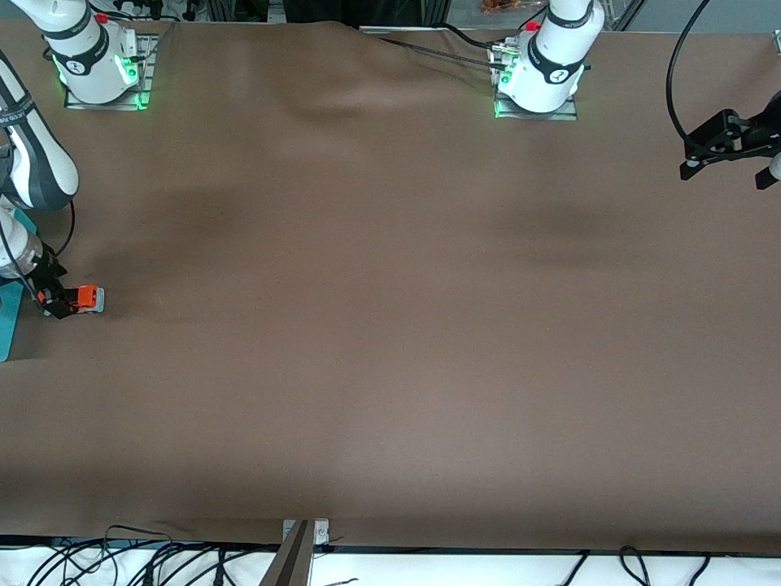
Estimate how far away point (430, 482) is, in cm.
98.9
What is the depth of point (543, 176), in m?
1.188
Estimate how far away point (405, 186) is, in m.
1.185
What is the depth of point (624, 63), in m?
1.296
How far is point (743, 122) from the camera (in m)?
0.553
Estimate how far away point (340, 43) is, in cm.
127.6
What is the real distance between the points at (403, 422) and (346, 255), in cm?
36.2
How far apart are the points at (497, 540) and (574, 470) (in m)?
0.197
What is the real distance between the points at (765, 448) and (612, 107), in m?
0.788
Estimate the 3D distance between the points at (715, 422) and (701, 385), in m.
0.071
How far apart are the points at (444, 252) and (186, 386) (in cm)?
60.0
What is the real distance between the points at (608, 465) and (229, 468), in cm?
71.4
